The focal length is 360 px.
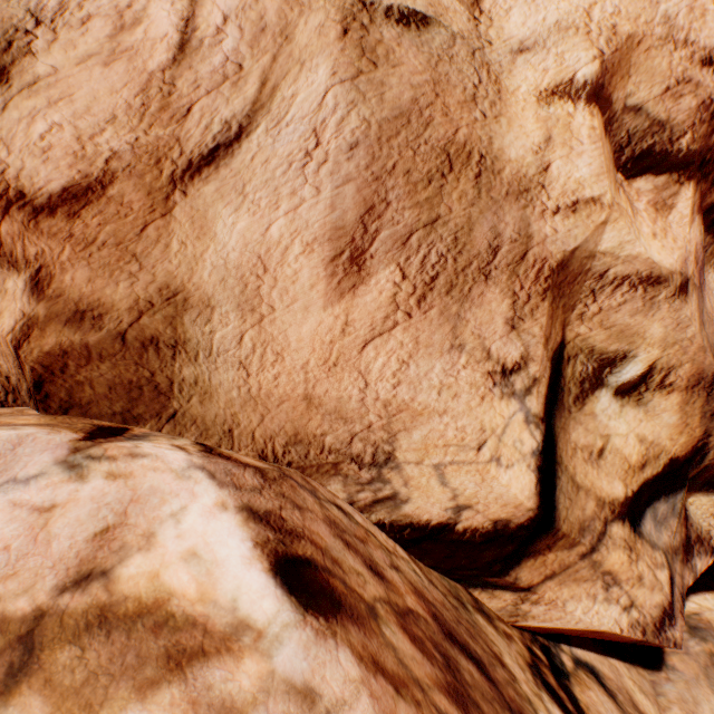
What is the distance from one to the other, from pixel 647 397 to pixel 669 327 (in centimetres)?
75

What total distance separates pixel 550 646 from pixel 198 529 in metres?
4.35

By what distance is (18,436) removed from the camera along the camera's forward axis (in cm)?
217

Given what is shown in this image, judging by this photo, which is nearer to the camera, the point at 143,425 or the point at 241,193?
the point at 241,193

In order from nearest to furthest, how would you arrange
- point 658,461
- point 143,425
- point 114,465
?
point 114,465
point 143,425
point 658,461

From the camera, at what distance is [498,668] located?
111 inches

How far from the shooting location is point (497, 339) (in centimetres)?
299

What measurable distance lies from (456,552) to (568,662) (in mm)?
2300

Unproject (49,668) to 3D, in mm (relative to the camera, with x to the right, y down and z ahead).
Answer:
(-1191, 1209, 1384)

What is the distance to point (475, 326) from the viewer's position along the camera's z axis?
2916mm

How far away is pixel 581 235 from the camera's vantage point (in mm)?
3193

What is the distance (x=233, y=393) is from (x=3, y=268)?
1950mm

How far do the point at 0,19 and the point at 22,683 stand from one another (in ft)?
12.9

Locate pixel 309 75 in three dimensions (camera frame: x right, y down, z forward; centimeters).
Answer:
(-31, -187, 237)

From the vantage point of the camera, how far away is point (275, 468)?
2.94m

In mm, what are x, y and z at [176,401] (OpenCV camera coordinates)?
(-1552, 379, 3074)

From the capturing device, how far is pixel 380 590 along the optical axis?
96.6 inches

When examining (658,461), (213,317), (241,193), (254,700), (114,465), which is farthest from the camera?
(658,461)

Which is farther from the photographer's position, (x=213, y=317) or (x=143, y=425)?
(x=143, y=425)

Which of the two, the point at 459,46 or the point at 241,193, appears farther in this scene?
the point at 459,46

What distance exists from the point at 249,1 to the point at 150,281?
203cm

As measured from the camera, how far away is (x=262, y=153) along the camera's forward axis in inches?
97.8

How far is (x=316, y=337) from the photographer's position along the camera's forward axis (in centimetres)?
273
